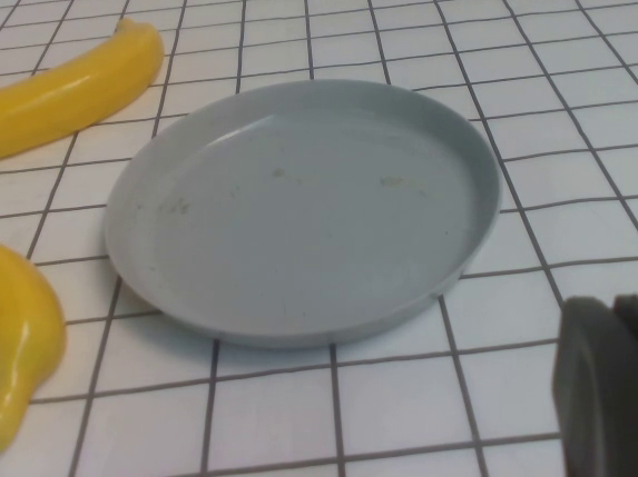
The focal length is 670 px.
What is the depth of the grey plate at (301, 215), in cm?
30.8
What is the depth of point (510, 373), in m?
0.26
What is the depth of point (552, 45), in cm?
43.6
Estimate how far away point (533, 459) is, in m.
0.23
